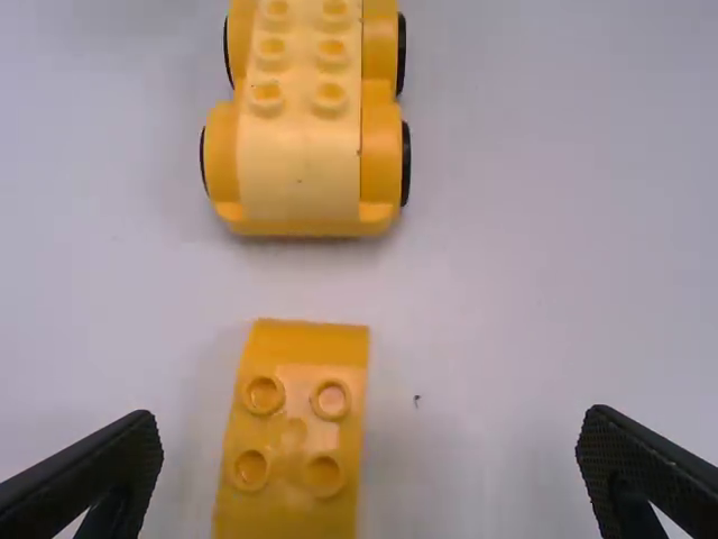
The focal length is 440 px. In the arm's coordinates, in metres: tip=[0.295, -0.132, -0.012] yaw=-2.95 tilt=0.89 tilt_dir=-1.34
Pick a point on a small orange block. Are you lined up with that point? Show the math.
Small orange block: at (293, 438)
Where the gripper would land if lowered straight down: (372, 435)
Error right in the image ~ -0.017 m
Error up in the image ~ -0.001 m
Image right, in the arm's axes = (cos(yaw), sin(yaw)) = (cos(-2.95), sin(-2.95)) = (-0.982, -0.190)
Image up, in the arm's axes = (-sin(yaw), cos(yaw)) = (0.190, -0.982)
Move = error right * image right + error up * image up = -0.017 * (-0.982, -0.190) + (-0.001) * (0.190, -0.982) = (0.017, 0.004) m
Target = tip + move = (0.295, -0.132) + (0.017, 0.004) = (0.312, -0.128) m
Distance to move = sqrt(0.017**2 + 0.004**2) = 0.017 m
Lined up (within 0.02 m)? 0.017 < 0.02, so yes
